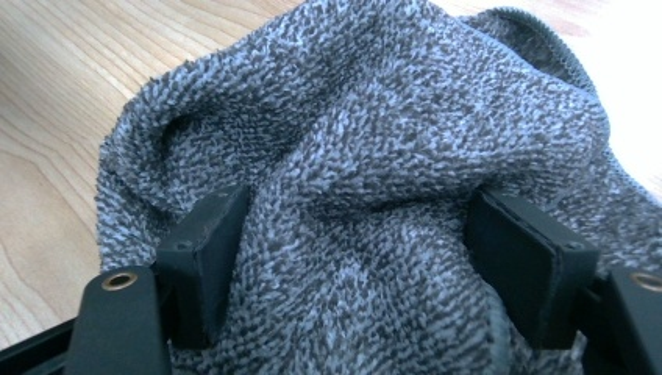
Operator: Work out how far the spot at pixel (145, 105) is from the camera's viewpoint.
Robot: around 3.5 inches
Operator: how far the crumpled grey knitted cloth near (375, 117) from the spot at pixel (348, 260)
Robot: around 1.4 inches
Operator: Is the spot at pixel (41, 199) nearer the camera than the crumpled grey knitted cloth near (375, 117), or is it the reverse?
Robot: the crumpled grey knitted cloth near (375, 117)
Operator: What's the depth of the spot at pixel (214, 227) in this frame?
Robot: around 2.8 inches
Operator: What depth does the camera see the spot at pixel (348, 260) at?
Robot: around 3.3 inches
